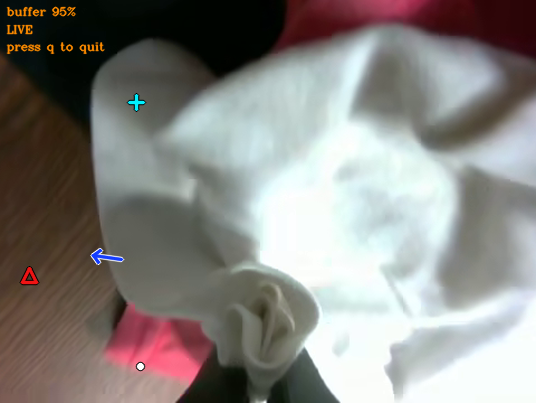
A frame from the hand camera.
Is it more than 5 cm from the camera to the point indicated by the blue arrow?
yes
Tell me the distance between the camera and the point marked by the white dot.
roughly 13.6 cm
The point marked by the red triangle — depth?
roughly 11.4 cm
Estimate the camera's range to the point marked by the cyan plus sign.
roughly 9.1 cm
